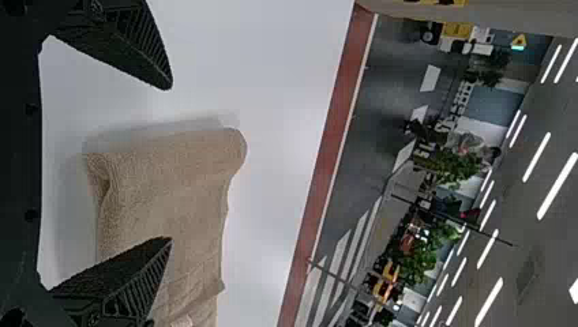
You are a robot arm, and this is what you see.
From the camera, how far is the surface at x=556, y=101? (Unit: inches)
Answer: Around 285.9 in
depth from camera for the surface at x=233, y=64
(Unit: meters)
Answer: Around 0.349 m
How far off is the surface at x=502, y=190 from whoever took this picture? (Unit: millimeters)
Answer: Around 8957 mm
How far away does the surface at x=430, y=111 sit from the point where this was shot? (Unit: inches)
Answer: Around 328.5 in
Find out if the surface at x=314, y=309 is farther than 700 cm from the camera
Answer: No
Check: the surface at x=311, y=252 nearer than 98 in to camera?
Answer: No
